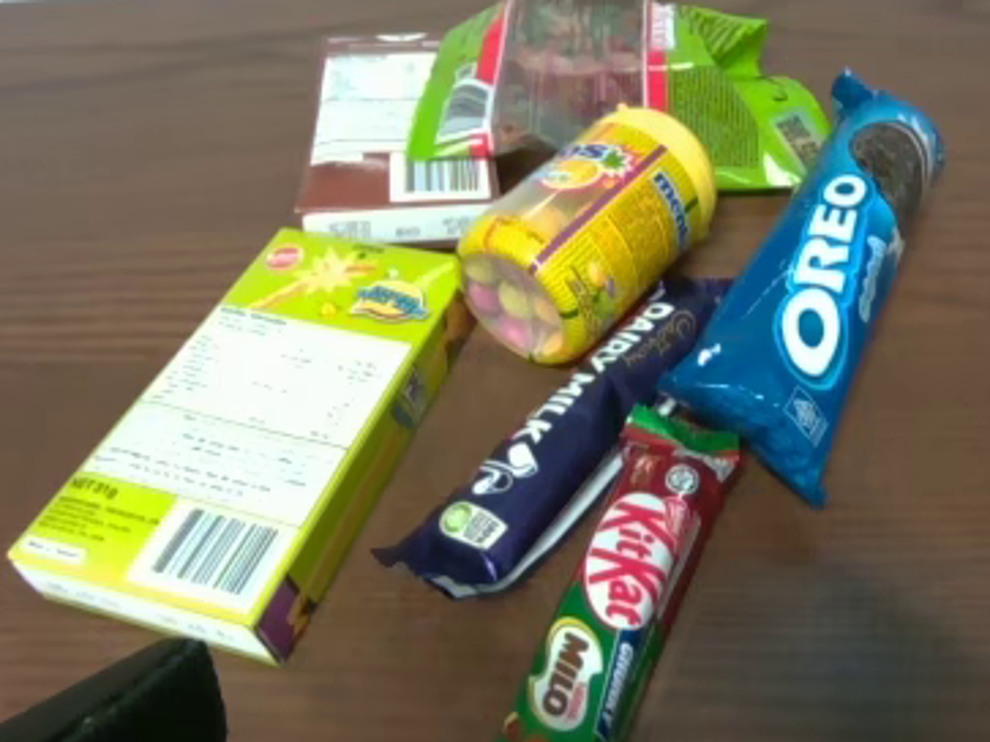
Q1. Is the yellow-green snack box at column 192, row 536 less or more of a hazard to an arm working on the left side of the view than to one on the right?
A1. more

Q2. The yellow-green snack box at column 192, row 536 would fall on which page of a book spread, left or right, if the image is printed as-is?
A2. left

